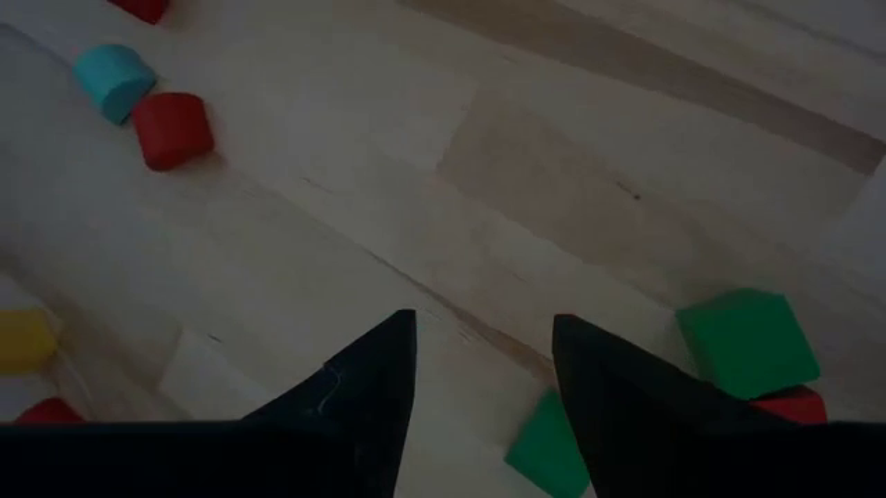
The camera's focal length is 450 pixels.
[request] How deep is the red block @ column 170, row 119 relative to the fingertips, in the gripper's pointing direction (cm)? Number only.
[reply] 14.5
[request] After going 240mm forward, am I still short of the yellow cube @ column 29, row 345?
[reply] No.
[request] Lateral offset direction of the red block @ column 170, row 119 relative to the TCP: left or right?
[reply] left
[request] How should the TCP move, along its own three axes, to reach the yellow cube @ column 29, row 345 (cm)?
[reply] 25.5 left / 8.8 down / 13.0 forward
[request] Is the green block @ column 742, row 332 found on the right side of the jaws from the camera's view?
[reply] Yes.
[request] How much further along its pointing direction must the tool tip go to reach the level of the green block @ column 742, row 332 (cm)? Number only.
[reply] 3.8
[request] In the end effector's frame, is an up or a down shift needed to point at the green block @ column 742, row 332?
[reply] down
